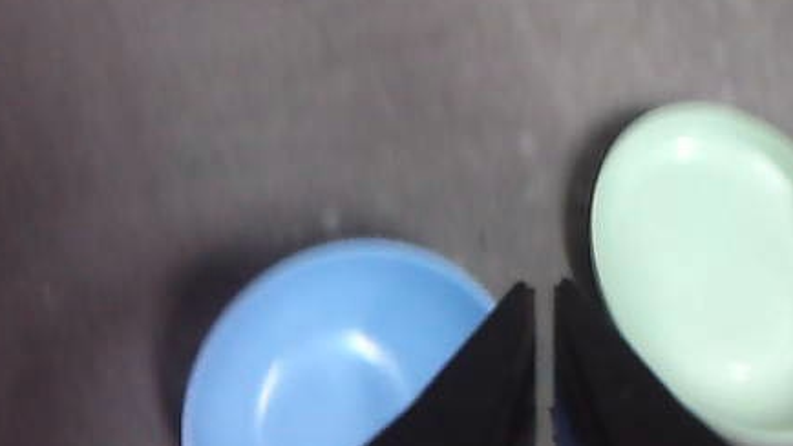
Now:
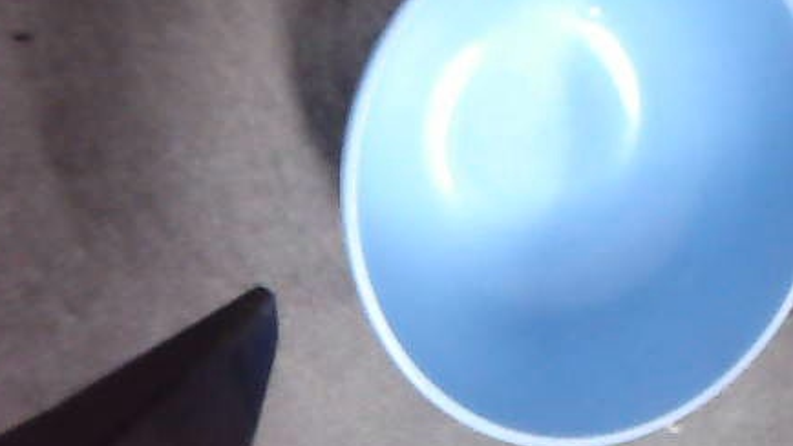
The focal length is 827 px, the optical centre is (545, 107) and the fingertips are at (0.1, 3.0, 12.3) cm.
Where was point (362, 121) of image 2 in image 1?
[190, 422]
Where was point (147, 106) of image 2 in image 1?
out of view
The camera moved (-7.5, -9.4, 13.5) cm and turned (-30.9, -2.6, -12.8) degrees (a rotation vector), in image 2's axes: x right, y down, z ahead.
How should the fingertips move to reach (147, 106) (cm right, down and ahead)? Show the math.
Same point in image 1: out of view, so can't triangulate
Estimated depth ≈ 20.8 cm
Right of the camera = (x − centre x) × depth / focal length = (147 − 545) × 20.8 / 827 = -10.0 cm
Down from the camera = (y − centre y) × depth / focal length = (106 − 107) × 20.8 / 827 = 0.0 cm
Offset = (right, down, depth) − fingertips = (-10.0, 0.0, 20.8) − (0.1, 3.0, 12.3) = (-10.1, -3.0, 8.5) cm
Between the fingers? no
